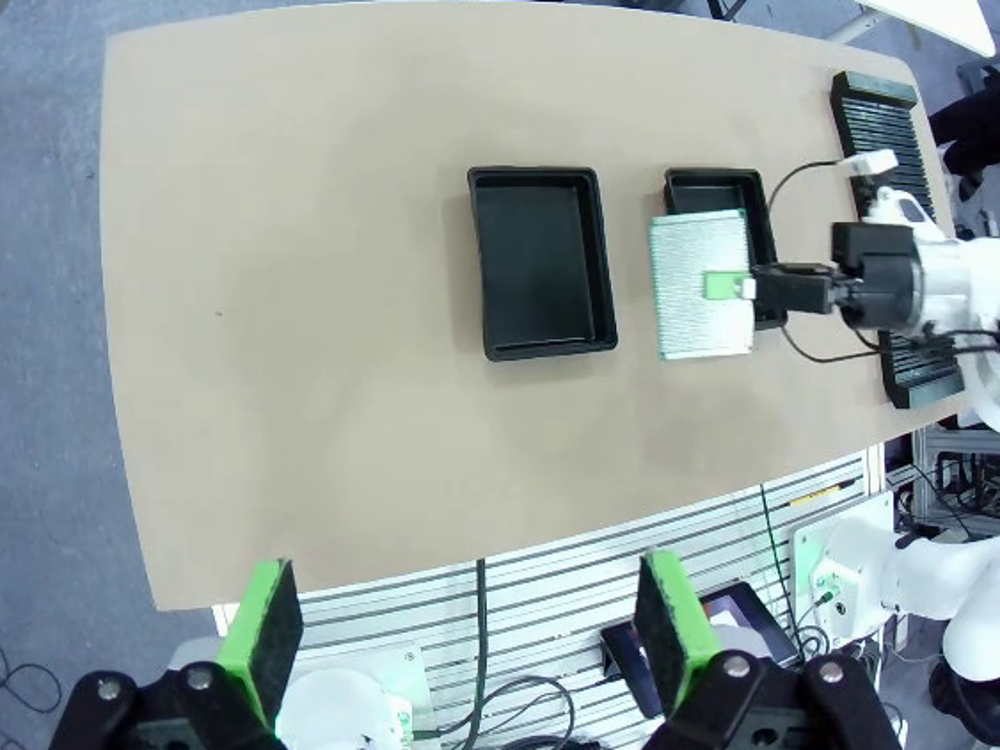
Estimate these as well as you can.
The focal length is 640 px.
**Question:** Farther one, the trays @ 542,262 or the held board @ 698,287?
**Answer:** The trays.

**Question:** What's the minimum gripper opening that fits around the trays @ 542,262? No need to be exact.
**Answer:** Around 13 centimetres.

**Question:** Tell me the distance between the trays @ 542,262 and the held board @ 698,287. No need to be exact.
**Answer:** Around 19 centimetres.

